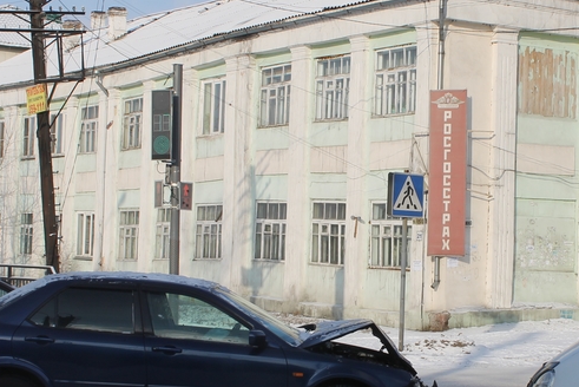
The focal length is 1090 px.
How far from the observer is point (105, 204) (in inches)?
1543

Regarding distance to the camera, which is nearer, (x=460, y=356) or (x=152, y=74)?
(x=460, y=356)

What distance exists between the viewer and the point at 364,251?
2619cm

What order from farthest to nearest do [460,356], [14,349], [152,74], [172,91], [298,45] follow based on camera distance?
1. [152,74]
2. [298,45]
3. [172,91]
4. [460,356]
5. [14,349]

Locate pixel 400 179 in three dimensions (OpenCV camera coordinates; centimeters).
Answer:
(180, -22, 1770)

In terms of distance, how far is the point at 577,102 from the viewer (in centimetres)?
2585

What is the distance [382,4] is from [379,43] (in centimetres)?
105

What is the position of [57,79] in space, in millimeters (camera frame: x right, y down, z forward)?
(-5389, -2640, 26492)

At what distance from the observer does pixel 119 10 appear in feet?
149

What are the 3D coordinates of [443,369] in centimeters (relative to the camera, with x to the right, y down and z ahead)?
(247, 282, 1728)

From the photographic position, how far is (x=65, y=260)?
42026 mm

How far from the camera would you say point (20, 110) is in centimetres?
4560

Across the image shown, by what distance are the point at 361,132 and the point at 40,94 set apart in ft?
24.3

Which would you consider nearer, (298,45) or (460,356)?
(460,356)

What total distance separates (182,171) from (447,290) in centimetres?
1301

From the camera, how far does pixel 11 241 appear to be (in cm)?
4654

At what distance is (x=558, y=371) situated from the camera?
6.57 m

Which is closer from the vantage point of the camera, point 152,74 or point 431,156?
point 431,156

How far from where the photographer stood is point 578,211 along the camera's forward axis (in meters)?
25.8

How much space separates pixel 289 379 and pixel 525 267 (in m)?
16.7

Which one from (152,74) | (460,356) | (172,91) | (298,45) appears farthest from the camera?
(152,74)

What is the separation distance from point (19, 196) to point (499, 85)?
2708 cm

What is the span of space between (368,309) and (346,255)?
64.4 inches
